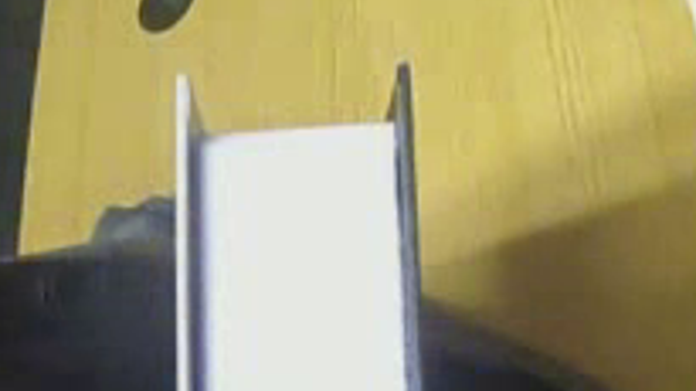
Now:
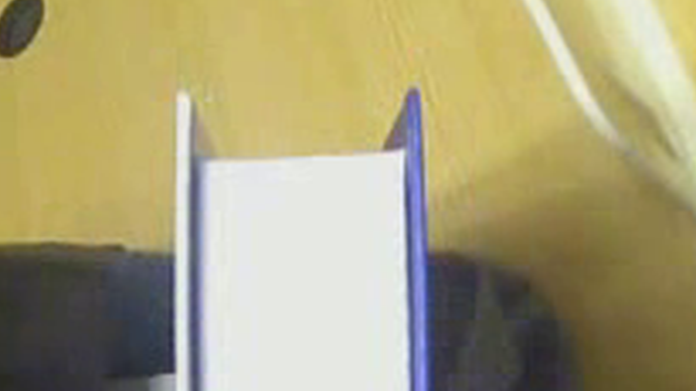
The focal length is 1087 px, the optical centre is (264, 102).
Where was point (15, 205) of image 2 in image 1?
[140, 186]
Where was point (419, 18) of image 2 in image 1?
[594, 80]
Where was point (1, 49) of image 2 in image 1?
[146, 21]
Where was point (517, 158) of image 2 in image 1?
[678, 264]
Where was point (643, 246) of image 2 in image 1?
out of view
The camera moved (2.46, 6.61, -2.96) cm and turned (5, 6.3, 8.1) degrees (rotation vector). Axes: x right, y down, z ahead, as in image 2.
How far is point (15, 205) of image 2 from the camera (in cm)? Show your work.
In image 1: (140, 186)
Lens distortion: too large to triangulate
Estimated depth ~ 71.7 cm
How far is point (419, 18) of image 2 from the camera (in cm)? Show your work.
In image 1: (594, 80)
Lens distortion: too large to triangulate
Estimated depth ~ 55.6 cm
